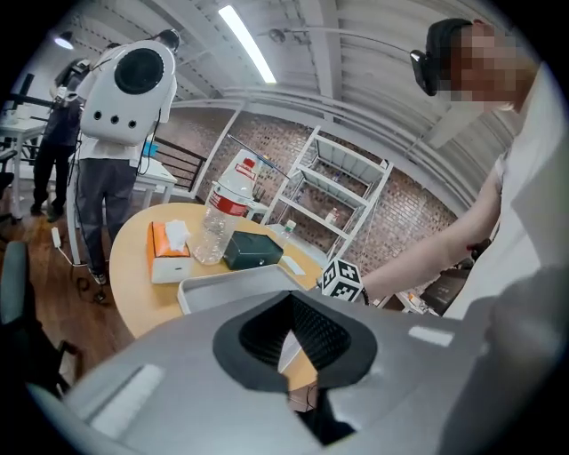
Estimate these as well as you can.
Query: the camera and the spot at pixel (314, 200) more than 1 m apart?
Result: yes
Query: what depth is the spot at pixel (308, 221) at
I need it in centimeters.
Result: Close to 205.5 cm.
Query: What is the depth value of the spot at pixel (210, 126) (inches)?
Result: Roughly 104.8 in from the viewpoint.
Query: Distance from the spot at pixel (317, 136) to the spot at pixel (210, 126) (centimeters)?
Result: ~300.2 cm
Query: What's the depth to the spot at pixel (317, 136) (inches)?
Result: The depth is 54.2 in.
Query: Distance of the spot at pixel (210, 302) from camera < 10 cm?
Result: no
